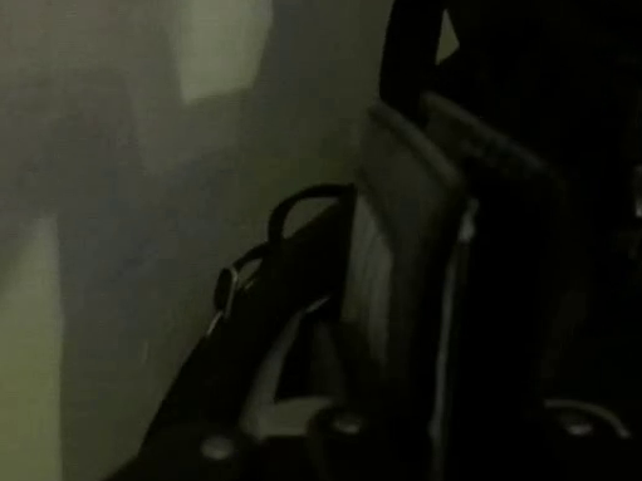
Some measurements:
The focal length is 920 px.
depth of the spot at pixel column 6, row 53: 0.252 m
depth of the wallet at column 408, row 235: 0.140 m
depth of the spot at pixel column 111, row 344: 0.262 m
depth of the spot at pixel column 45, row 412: 0.234 m
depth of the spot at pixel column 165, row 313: 0.287 m
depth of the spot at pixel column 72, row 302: 0.252 m
